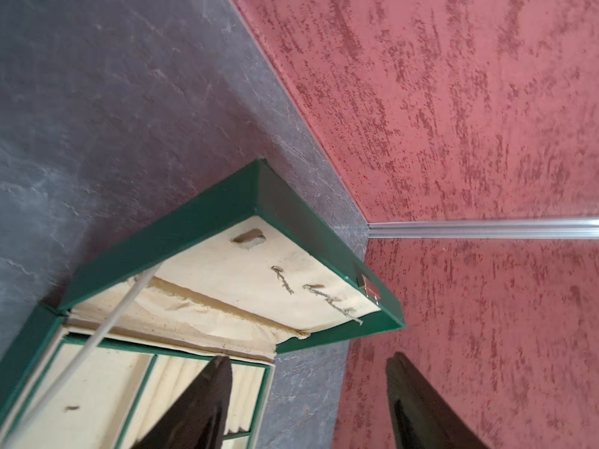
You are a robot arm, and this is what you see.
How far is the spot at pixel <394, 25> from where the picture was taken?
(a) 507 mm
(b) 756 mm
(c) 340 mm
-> c
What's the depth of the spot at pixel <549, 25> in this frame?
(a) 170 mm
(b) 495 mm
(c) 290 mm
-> c
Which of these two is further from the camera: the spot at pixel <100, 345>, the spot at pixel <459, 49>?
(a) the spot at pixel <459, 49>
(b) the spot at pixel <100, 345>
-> a
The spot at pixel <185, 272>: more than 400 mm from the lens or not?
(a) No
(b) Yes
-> a
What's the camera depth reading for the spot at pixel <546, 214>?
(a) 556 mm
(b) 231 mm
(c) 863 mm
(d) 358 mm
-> a
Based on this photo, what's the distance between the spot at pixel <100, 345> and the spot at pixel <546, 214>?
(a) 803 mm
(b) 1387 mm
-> a
